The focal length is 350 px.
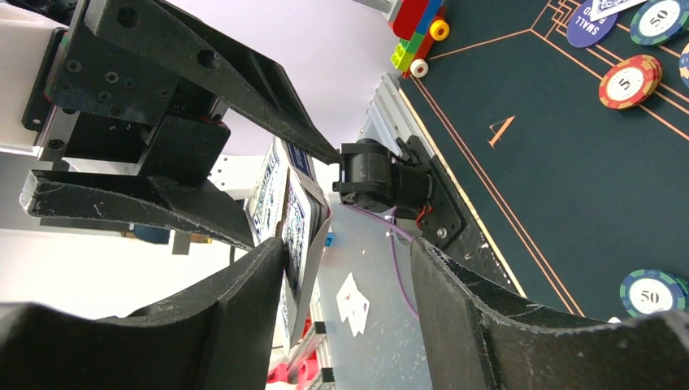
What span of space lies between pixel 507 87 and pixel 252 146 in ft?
1.71

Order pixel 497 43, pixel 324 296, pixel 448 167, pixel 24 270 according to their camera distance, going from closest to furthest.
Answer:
pixel 497 43 → pixel 448 167 → pixel 324 296 → pixel 24 270

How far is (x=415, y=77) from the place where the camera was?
60.8 cm

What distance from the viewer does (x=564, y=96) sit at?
350 millimetres

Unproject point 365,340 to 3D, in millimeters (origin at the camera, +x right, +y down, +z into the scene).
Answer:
(26, 260, 648)

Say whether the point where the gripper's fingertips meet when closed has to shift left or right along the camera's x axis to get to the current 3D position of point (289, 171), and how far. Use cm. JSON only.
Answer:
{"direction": "left", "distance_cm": 2.3}

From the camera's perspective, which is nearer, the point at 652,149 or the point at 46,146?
the point at 46,146

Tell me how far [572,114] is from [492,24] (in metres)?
0.19

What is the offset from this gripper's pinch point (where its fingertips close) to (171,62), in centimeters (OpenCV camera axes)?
(-7.6, -8.6, 0.4)

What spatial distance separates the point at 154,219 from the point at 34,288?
8.683 feet

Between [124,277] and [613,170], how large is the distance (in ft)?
8.67

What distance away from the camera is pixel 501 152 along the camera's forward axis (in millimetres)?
415

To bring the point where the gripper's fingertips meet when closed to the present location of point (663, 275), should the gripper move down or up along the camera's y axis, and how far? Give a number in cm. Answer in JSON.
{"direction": "down", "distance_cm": 2.8}

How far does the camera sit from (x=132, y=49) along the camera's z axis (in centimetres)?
14.2

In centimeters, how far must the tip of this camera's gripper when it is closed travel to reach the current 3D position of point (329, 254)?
72.1

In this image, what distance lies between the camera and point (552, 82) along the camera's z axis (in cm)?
36.3

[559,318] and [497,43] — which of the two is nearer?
[559,318]

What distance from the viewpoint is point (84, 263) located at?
7.330ft

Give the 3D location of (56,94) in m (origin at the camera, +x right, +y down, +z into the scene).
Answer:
(-0.124, -0.044, 0.147)

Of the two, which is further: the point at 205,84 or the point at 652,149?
the point at 652,149

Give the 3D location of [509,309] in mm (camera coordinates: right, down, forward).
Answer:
(33, 23, 74)

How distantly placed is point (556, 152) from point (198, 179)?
0.33 meters

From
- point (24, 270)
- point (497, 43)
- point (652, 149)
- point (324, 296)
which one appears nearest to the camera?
point (652, 149)

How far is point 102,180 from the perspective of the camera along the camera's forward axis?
0.581 ft

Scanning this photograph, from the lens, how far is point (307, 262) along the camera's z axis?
119mm

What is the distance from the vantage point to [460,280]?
9.4 centimetres

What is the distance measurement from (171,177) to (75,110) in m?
0.06
